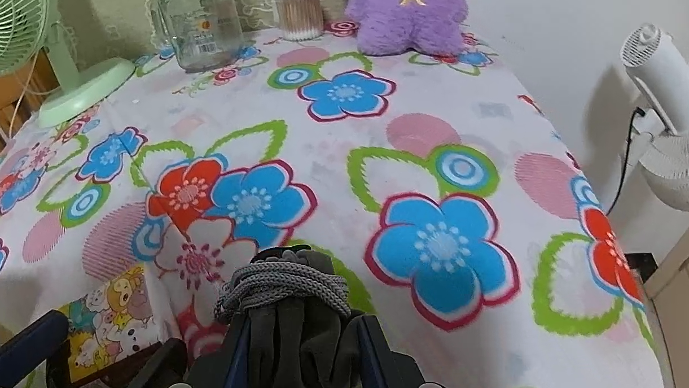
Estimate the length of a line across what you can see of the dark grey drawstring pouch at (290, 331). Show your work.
Actual span: about 3.4 cm
Opposite edges: (251, 334), (352, 327)
Apparent span = sqrt((352 - 251)^2 + (334 - 327)^2) = 101 px
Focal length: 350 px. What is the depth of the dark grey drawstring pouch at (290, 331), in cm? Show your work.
Distance from the camera = focal length * actual span / apparent span = 350 * 3.4 / 101 = 11.8 cm
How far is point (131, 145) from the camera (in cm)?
28.4
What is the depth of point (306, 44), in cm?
37.2
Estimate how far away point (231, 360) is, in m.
0.09
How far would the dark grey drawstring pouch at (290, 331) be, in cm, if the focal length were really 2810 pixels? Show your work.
Distance from the camera = focal length * actual span / apparent span = 2810 * 3.4 / 101 = 94.6 cm
